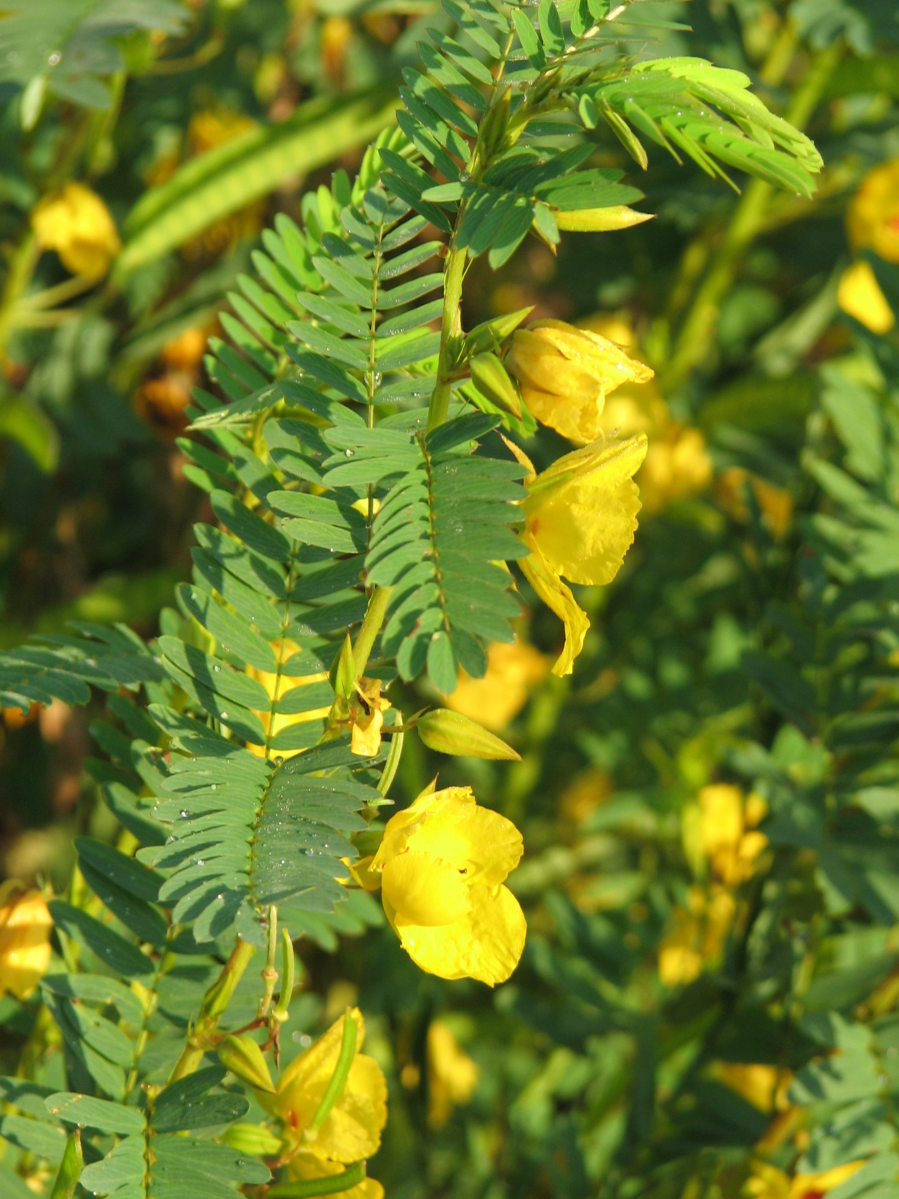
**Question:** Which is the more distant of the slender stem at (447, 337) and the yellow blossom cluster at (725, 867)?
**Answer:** yellow blossom cluster

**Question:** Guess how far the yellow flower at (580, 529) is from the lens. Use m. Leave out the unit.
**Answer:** 0.206

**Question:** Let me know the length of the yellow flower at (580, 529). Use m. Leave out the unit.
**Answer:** 0.029

